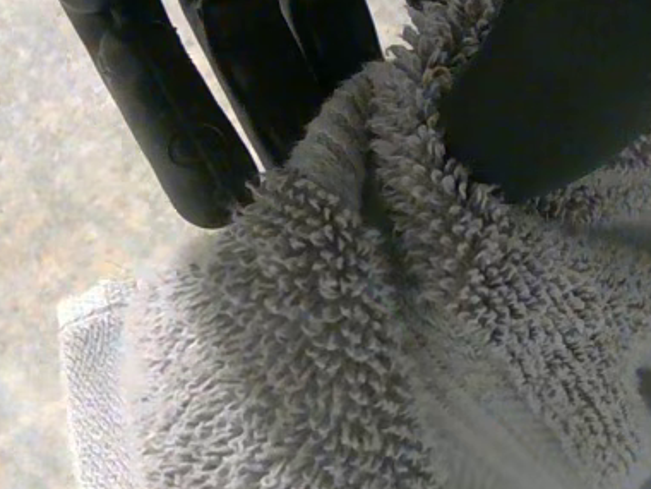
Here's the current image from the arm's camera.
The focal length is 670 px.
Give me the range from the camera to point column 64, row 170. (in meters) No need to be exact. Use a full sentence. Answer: The range from the camera to point column 64, row 170 is 0.68 meters.
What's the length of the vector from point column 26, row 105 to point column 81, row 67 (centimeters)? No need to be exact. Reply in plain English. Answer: Straight-line distance, point column 26, row 105 to point column 81, row 67: 6 centimeters.
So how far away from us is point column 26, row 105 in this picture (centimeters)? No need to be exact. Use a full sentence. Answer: The z-distance from the camera to point column 26, row 105 is 66 centimeters.
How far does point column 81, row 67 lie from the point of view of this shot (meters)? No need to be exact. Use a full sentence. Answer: The depth of point column 81, row 67 is 0.67 meters.
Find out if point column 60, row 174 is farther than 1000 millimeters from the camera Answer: no
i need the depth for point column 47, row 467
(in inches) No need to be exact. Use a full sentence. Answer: Point column 47, row 467 appears at a camera distance of 28 inches.
